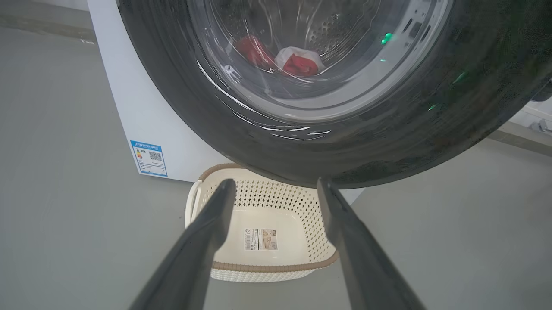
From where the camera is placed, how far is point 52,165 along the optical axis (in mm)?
516

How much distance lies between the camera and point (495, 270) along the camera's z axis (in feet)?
2.032

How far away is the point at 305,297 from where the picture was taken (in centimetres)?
45.4

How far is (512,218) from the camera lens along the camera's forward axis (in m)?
0.818

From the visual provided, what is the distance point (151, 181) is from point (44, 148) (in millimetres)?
317

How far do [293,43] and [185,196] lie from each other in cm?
44.4

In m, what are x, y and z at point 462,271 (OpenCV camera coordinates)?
(0.535, 0.302, 0.592)

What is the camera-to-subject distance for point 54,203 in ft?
1.503

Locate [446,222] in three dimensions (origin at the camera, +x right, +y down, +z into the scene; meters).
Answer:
(0.585, 0.191, 0.715)

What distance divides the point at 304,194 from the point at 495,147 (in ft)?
5.052

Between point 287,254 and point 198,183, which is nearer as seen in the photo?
point 198,183

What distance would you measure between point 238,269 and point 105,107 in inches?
29.72

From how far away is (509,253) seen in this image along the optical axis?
0.680m

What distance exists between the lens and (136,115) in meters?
0.414

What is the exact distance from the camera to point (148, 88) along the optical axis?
1.219ft

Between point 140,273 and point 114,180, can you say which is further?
point 114,180

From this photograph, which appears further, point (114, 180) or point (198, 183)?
point (114, 180)

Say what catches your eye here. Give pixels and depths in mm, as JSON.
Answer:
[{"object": "washing machine", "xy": [137, 116], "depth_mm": 415}]
